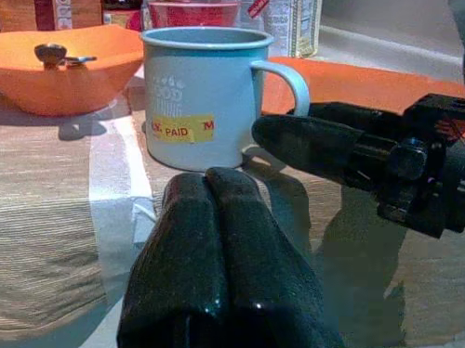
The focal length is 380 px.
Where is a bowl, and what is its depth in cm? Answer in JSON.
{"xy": [169, 13], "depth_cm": 47.2}
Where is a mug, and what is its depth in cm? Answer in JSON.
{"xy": [203, 70], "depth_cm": 20.9}
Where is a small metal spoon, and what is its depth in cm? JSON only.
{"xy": [51, 55], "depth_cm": 26.6}
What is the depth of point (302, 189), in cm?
23.8
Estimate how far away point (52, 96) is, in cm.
29.3
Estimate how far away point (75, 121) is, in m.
0.308
